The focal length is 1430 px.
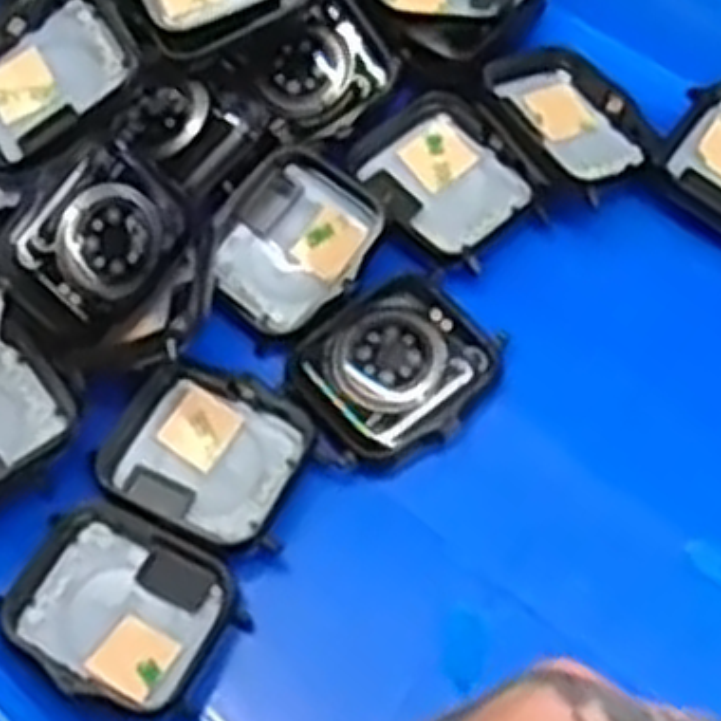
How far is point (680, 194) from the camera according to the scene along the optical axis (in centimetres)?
34.7

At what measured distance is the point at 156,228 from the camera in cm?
32.0

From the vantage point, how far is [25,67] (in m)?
0.333

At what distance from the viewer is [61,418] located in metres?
0.318

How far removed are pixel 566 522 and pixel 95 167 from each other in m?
0.130

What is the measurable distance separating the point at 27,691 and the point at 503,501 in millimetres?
110

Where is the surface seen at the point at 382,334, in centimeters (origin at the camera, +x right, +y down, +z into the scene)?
(0.5, -0.6, 32.8)

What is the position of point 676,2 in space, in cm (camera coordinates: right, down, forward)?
(8.4, -9.5, 37.6)

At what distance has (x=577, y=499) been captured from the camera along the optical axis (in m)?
0.325

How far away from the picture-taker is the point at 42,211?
0.308 metres

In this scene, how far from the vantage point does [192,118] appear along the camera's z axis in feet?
1.113

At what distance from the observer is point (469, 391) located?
0.327 meters

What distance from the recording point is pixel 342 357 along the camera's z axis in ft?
1.076

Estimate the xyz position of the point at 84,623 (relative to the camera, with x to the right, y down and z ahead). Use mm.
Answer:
(-60, 56, 313)
